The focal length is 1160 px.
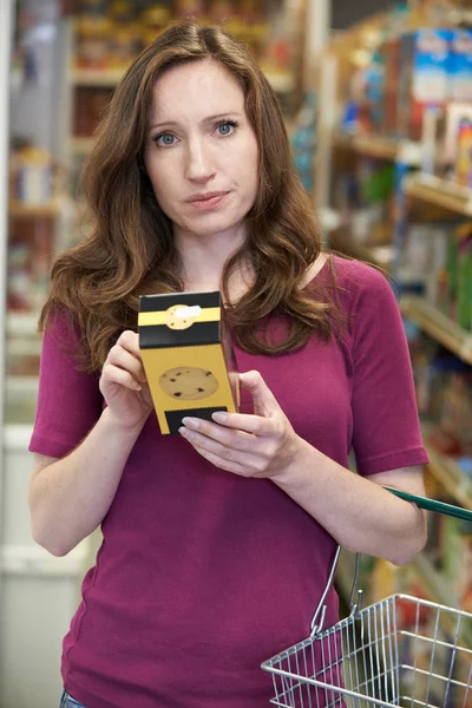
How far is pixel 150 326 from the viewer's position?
4.17 ft

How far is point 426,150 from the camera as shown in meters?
3.72

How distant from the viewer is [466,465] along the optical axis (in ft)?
11.0

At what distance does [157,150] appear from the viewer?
5.34 feet

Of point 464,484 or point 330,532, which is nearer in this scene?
point 330,532

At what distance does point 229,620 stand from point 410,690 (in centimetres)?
249

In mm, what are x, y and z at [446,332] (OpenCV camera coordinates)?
(623, -65, 3430)

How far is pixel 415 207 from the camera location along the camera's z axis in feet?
13.2

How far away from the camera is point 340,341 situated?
1.60 m

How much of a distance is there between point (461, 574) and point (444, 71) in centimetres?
169

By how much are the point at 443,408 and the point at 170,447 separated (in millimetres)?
2469

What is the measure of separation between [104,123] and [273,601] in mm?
726

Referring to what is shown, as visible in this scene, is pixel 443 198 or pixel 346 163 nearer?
pixel 443 198

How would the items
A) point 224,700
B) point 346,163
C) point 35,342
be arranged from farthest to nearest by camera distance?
point 346,163
point 35,342
point 224,700

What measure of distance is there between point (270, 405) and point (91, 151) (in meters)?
0.57

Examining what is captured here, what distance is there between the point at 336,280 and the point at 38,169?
2.45 metres

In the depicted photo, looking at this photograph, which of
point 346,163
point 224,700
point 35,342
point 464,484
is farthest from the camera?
point 346,163

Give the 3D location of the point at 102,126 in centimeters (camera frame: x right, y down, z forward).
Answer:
(-20, -34, 171)

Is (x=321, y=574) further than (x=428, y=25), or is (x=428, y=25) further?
(x=428, y=25)

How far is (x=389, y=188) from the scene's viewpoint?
5199mm

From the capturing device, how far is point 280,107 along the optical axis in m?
1.70

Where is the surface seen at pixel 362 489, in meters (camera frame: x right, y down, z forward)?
(0.17, 0.18, 1.53)

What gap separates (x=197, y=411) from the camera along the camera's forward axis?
1.34 metres
